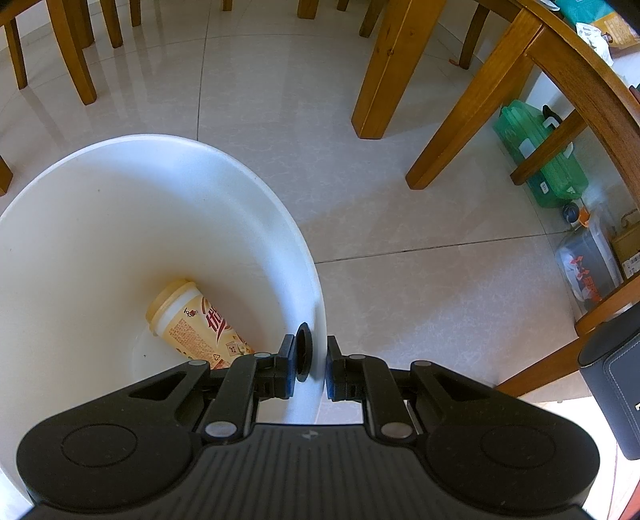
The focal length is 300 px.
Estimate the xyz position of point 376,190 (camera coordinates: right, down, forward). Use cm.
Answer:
(9.7, -16.7, 52.5)

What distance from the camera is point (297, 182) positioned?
0.479 meters

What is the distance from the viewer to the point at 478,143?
708 millimetres

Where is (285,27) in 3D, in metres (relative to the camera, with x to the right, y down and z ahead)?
(-0.128, -0.843, 0.713)

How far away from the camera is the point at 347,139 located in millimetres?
554

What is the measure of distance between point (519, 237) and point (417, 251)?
0.349 meters

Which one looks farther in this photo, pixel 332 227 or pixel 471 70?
pixel 471 70

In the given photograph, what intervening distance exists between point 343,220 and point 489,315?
333 mm

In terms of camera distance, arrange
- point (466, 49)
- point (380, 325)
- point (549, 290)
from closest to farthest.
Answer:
point (380, 325) < point (549, 290) < point (466, 49)

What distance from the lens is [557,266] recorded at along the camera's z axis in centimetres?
64.7

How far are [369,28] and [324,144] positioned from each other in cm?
74.0

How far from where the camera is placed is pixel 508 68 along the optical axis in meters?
0.306

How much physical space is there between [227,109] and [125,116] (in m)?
0.224

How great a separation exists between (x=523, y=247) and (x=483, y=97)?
397 millimetres

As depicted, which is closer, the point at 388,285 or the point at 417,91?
the point at 388,285

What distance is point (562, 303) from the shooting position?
606 mm

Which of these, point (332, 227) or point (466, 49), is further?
point (466, 49)

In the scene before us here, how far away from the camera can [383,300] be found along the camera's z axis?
450mm

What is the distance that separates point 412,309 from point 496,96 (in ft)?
1.328

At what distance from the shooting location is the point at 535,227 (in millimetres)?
666

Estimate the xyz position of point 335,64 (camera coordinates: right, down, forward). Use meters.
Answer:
(0.032, -0.609, 0.672)

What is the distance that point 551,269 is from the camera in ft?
2.069

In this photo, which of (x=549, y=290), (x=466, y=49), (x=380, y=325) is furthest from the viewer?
(x=466, y=49)
